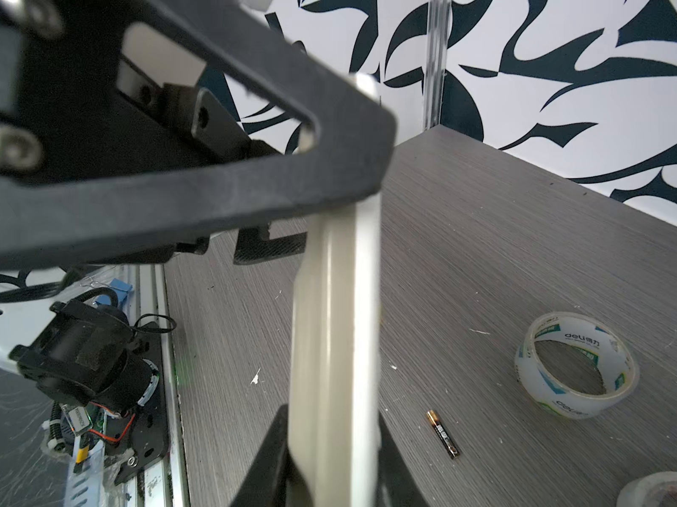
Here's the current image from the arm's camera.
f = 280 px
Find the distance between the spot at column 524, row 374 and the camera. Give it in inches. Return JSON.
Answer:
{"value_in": 12.0}
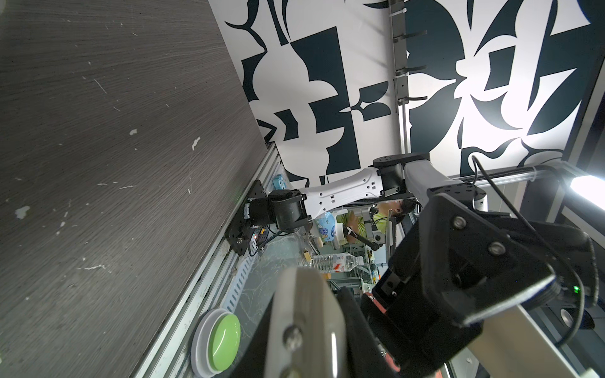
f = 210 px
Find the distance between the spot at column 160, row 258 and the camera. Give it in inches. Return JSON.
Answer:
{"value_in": 11.7}
